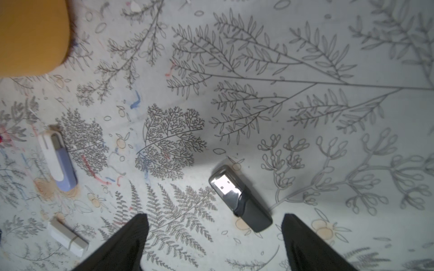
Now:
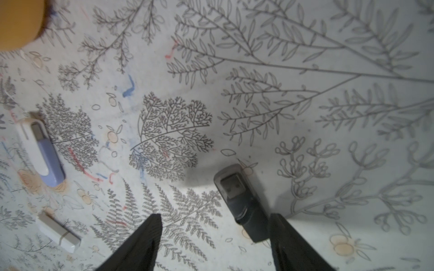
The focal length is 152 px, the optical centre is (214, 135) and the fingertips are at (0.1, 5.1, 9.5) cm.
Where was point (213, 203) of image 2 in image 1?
[209, 198]
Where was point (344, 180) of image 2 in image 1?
[316, 169]
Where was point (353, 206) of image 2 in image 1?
[326, 192]
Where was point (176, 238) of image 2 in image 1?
[177, 235]
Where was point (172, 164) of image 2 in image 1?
[172, 164]
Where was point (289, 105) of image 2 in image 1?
[265, 109]
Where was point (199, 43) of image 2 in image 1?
[192, 64]
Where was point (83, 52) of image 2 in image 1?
[98, 74]
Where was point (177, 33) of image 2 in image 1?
[174, 57]
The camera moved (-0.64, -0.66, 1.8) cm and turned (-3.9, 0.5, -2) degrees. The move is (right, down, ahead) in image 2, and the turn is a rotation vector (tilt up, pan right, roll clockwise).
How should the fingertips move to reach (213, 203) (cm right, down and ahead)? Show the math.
In image 1: (209, 198)
Lens distortion: small
Without the rotation = (209, 198) rotated by (3.9, -0.5, 2) degrees = (206, 186)
Disparity in y = 186 - 203 = -17 px
Pixels from centre = 186 - 135 = 51 px
Depth = (focal length * move down - pixels from centre * move ahead) / disparity = (152 * (-0.66) - 51 * 1.8) / (-17) = (-100.32 - 91.8) / (-17) = -192.12 / (-17) = 11.3 cm
Right of the camera ≈ -0.1 cm
Down from the camera ≈ 4.8 cm
Offset = (right, down, depth) - fingertips = (-0.1, 4.8, 11.3) - (0.1, 5.1, 9.5) = (-0.2, -0.3, 1.8) cm
Between the fingers? no
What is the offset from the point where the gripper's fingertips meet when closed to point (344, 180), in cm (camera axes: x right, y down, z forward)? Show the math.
In image 1: (316, 169)
Lens distortion: small
Without the rotation = (316, 169) rotated by (3.9, -0.5, 2) degrees = (312, 162)
Disparity in x = 312 - 344 = -32 px
Pixels from centre = 312 - 214 = 98 px
Depth = (focal length * move right - pixels from centre * move ahead) / disparity = (152 * (-0.64) - 98 * 1.8) / (-32) = (-97.28 - 176.4) / (-32) = -273.68 / (-32) = 8.6 cm
Right of the camera = (x - centre x) * depth / focal length = (344 - 214) * 8.6 / 152 = 7.4 cm
Down from the camera = (y - centre y) * depth / focal length = (180 - 135) * 8.6 / 152 = 2.5 cm
Offset = (right, down, depth) - fingertips = (7.4, 2.5, 8.6) - (0.1, 5.1, 9.5) = (7.3, -2.6, -0.9) cm
Between the fingers? no
